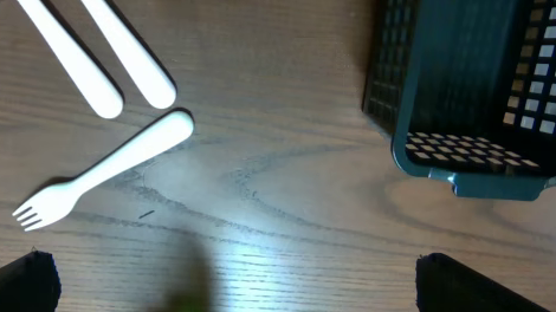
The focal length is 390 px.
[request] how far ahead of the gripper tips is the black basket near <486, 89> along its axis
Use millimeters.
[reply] 212 mm
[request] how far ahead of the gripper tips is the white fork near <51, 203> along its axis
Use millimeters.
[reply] 172 mm
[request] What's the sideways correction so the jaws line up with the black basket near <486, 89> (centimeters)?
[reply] Right by 19.8 cm
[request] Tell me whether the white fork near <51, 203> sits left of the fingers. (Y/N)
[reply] Y
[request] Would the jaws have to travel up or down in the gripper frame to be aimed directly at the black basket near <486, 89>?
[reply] Down
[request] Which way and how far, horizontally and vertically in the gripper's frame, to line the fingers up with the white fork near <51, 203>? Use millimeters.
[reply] Left by 139 mm, down by 104 mm
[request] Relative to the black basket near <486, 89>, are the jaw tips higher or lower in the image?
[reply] Lower
